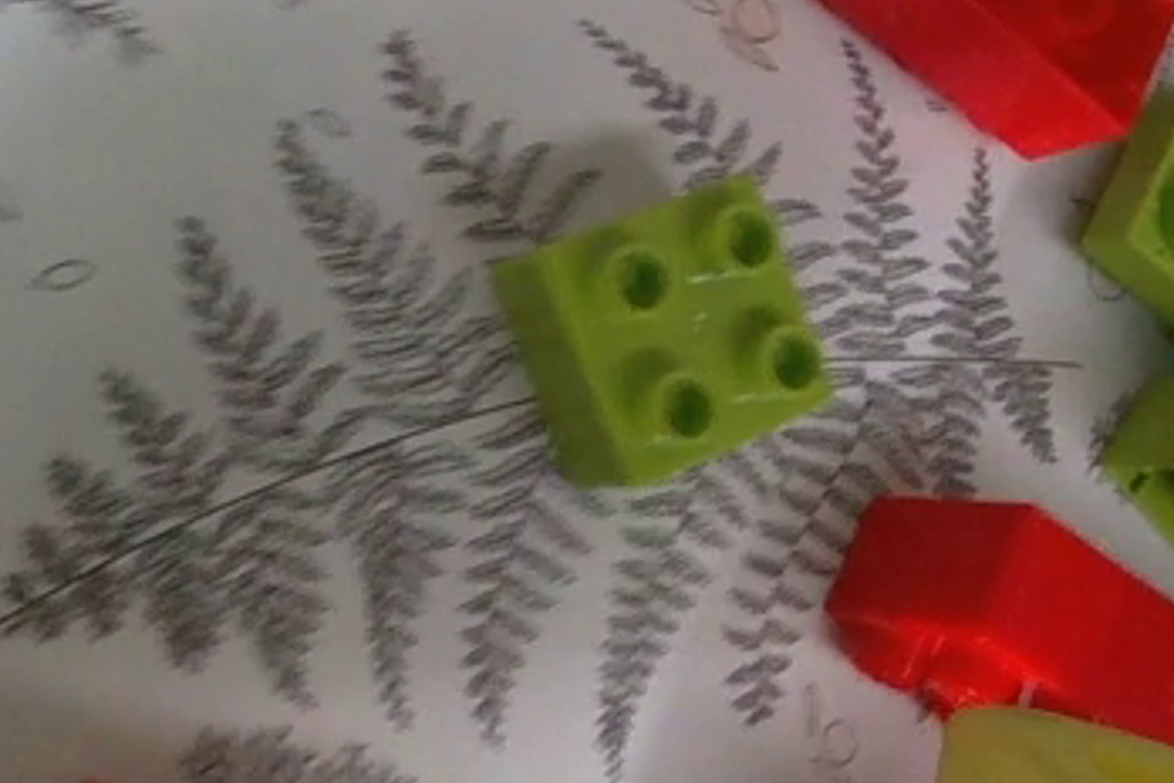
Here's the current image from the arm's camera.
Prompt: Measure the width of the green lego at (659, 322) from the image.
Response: 0.036 metres.

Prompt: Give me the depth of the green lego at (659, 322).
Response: 0.161 metres.

